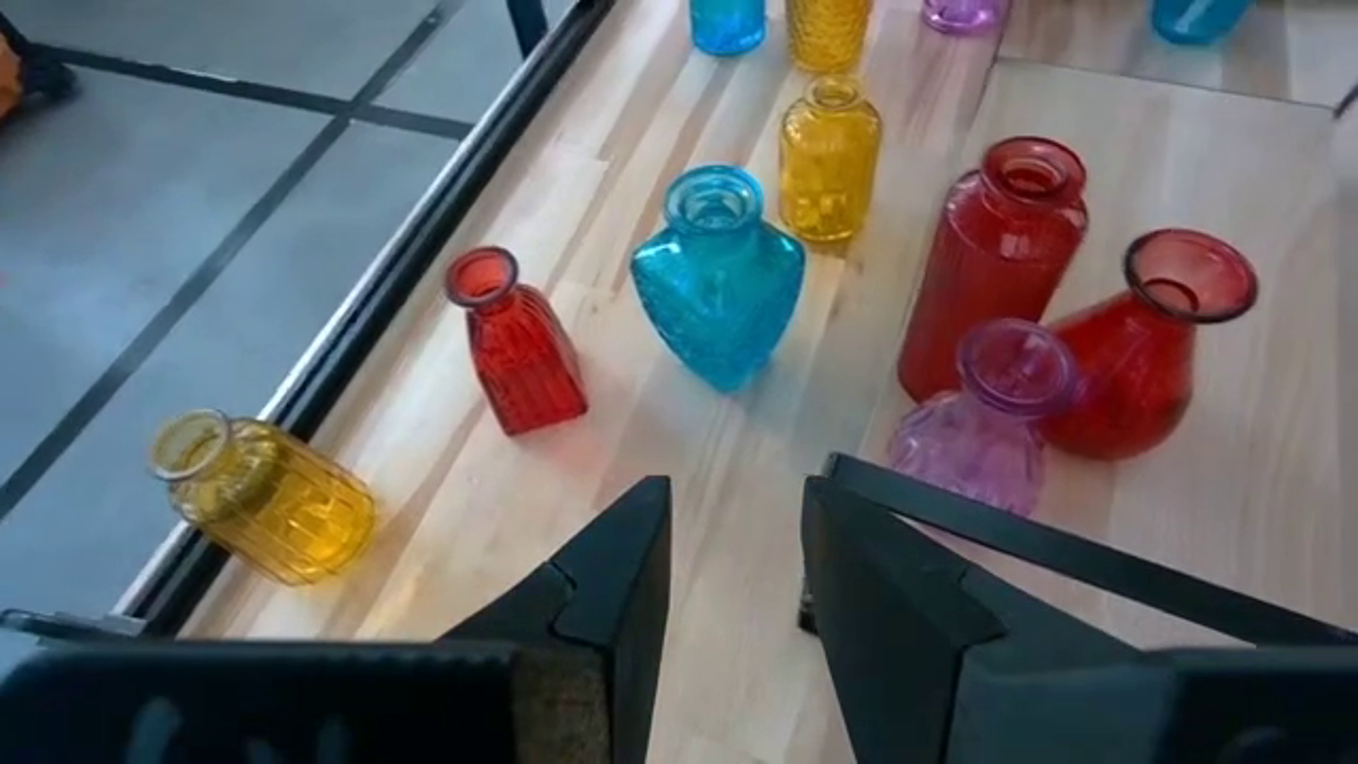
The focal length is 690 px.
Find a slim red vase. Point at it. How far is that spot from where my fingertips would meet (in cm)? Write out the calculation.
Where the fingertips would meet: pixel (747, 507), depth ≈ 11.0 cm
Slim red vase: pixel (525, 359), depth ≈ 36.0 cm
Forward = object depth - fingertip depth = 36.0 - 11.0 = 25.0 cm
Right of the fingertips ≈ -9.3 cm
Down from the fingertips ≈ -3.4 cm
Total distance = √(forward² + right² + down²) = √(25.0² + (-9.3)² + (-3.4)²) = 26.9 cm
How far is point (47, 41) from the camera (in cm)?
239.2
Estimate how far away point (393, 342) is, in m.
0.452
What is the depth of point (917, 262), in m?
0.444
